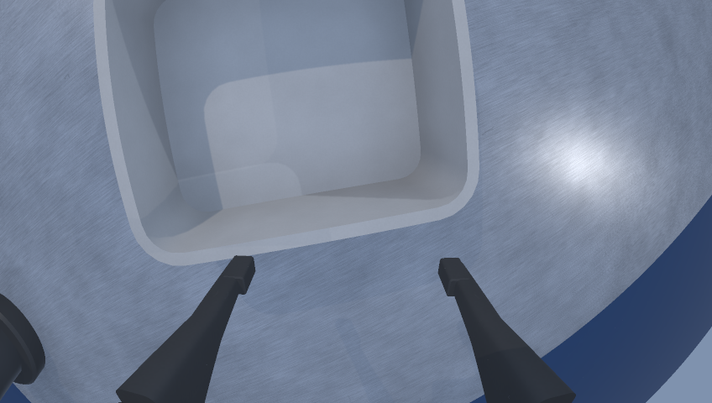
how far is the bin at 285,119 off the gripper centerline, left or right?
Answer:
3.2cm left
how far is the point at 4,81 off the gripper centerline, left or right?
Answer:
22.5cm left
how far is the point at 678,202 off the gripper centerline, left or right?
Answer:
37.9cm right
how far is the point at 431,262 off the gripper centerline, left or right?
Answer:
5.4cm right
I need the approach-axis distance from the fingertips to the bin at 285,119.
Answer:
7.6cm
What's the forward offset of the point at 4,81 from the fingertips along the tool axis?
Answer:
5.0cm
